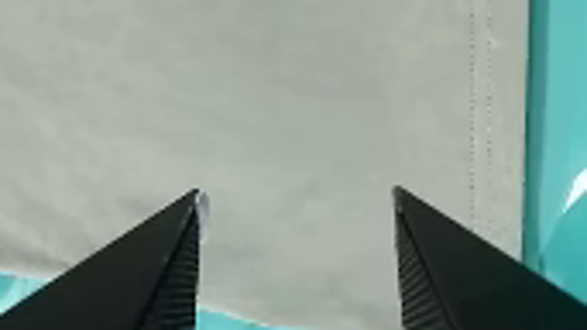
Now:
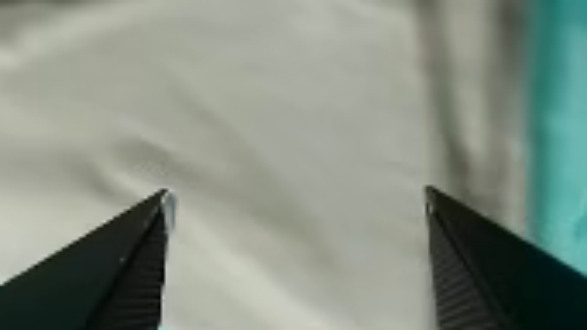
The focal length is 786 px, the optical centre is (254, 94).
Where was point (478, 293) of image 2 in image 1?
on the gripper
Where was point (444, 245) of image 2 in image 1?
on the gripper
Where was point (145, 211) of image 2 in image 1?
on the gripper
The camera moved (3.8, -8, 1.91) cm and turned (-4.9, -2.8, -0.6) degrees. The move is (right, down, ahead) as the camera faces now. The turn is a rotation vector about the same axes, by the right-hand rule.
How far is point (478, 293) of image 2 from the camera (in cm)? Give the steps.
In image 1: it moves with the camera, so can't triangulate
Depth by eye ~ 13.2 cm
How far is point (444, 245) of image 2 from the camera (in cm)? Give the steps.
In image 1: it moves with the camera, so can't triangulate
Depth by eye ~ 15.0 cm
